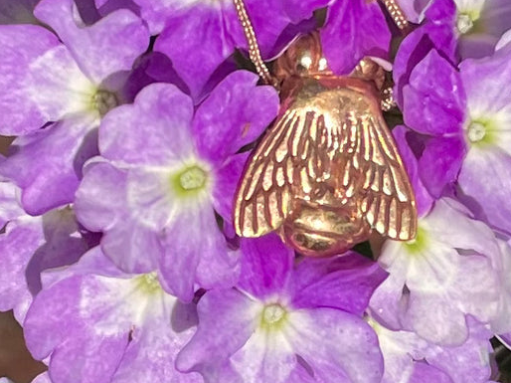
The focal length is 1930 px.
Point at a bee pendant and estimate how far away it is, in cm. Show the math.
Position in the image: (325, 161)
Edge pixels: (317, 35), (329, 255)
Size in the image = √((329 − 317)² + (255 − 35)²) = 220 px
True size ≈ 2.0 cm
Distance from the camera = focal length × true size ÷ size in the image = 1930 × 2.0 ÷ 220 = 17.5 cm
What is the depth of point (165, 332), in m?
0.18
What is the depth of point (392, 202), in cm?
17.5
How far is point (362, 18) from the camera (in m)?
0.18
